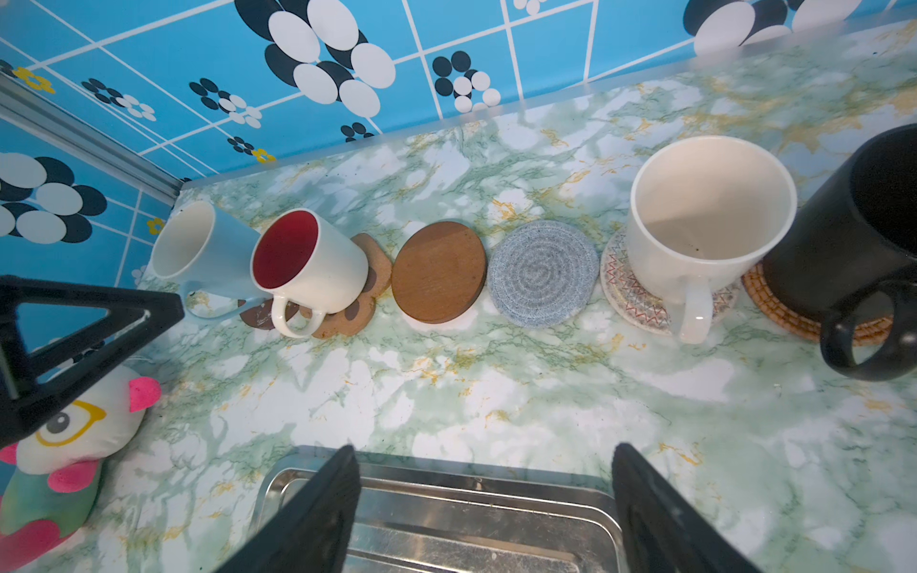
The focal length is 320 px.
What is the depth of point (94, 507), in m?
0.393
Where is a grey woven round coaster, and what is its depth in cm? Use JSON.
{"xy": [542, 271], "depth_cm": 31.4}
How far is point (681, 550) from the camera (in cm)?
6.0
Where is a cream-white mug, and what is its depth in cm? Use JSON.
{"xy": [711, 189], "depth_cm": 22.5}
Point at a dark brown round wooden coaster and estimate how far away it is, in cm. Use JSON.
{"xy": [441, 263], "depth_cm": 35.0}
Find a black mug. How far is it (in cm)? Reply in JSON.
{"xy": [842, 265], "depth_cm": 18.8}
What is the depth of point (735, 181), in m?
0.209
